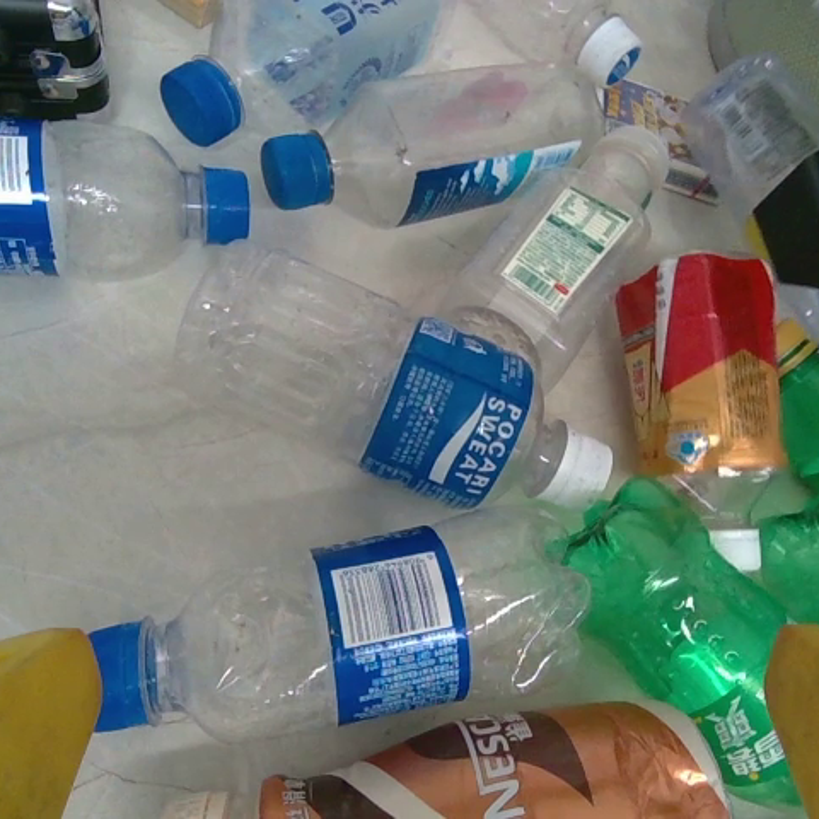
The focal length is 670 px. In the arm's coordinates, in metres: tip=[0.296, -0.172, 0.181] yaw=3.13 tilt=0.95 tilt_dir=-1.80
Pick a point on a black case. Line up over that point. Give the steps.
Black case: pixel (23, 58)
Where the gripper would land: (311, 707)
Offset right in the picture ≈ -0.128 m
Offset up in the picture ≈ 0.225 m
Picture right, in the arm's axes = (cos(yaw), sin(yaw)) = (cos(3.13), sin(3.13)) = (-1.000, 0.012)
Picture up, in the arm's axes = (-sin(yaw), cos(yaw)) = (-0.012, -1.000)
Move = offset right × picture right + offset up × picture up = -0.128 × (-1.000, 0.012) + 0.225 × (-0.012, -1.000) = (0.125, -0.227) m
Target = tip + move = (0.296, -0.172) + (0.125, -0.227) = (0.421, -0.399) m
Distance to move = √(0.125² + (-0.227)²) = 0.259 m
Already lined up (within 0.02 m)? 0.259 ≥ 0.02, so no
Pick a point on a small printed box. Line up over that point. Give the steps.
Small printed box: pixel (633, 103)
Where the gripper would land: (311, 707)
Offset right in the picture ≈ 0.164 m
Offset up in the picture ≈ 0.321 m
Picture right, in the arm's axes = (cos(yaw), sin(yaw)) = (cos(3.13), sin(3.13)) = (-1.000, 0.012)
Picture up, in the arm's axes = (-sin(yaw), cos(yaw)) = (-0.012, -1.000)
Move = offset right × picture right + offset up × picture up = 0.164 × (-1.000, 0.012) + 0.321 × (-0.012, -1.000) = (-0.168, -0.319) m
Target = tip + move = (0.296, -0.172) + (-0.168, -0.319) = (0.128, -0.491) m
Distance to move = √((-0.168)² + (-0.319)²) = 0.361 m
Already lined up (within 0.02 m)? 0.361 ≥ 0.02, so no
